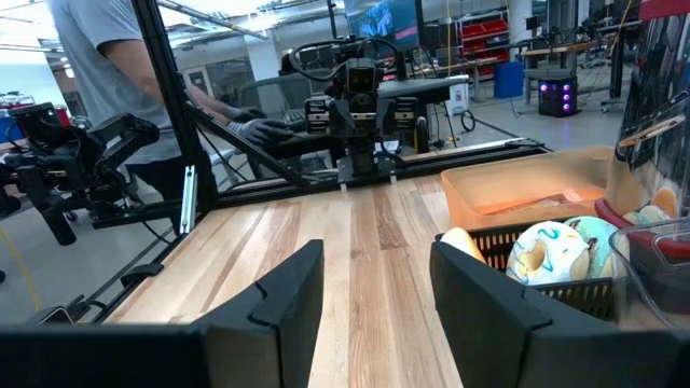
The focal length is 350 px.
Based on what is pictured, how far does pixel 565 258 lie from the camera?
0.291 metres

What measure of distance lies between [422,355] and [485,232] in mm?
149

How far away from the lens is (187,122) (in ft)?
2.391

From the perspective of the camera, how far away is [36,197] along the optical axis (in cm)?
61.0

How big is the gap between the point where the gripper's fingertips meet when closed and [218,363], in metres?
0.073

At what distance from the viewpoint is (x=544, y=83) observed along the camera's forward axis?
4869 mm

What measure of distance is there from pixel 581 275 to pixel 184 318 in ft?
1.378

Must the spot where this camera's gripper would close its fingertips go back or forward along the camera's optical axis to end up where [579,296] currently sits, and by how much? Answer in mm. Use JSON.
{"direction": "forward", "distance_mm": 171}

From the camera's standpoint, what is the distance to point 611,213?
32.9cm

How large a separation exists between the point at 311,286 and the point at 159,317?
1.421 feet

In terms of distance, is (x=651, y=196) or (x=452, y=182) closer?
(x=651, y=196)

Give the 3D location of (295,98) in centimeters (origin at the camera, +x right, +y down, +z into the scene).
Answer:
(-29.1, -56.6, 203.4)

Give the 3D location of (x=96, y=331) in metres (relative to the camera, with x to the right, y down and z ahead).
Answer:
(-0.026, 0.014, 0.035)

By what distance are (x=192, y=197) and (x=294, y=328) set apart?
2.388 feet

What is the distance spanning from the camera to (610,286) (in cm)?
27.8

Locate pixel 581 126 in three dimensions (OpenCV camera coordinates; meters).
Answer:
(2.789, -0.822, 4.106)

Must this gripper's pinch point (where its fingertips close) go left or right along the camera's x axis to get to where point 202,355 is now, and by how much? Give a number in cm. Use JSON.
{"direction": "left", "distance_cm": 2.6}

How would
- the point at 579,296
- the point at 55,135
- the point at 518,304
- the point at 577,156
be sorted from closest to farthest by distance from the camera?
the point at 518,304, the point at 579,296, the point at 577,156, the point at 55,135

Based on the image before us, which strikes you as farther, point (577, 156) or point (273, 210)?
point (273, 210)

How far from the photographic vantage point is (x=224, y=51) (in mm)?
4494

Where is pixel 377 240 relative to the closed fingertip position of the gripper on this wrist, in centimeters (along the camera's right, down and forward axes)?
(3.7, 4.8, 41.3)

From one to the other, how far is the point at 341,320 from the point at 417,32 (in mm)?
864

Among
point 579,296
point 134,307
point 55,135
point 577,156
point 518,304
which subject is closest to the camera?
point 518,304

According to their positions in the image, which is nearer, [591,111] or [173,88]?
[173,88]

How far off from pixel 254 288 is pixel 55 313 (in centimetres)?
45.2

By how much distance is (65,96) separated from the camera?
14.174 feet

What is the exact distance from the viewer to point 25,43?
402.8 cm
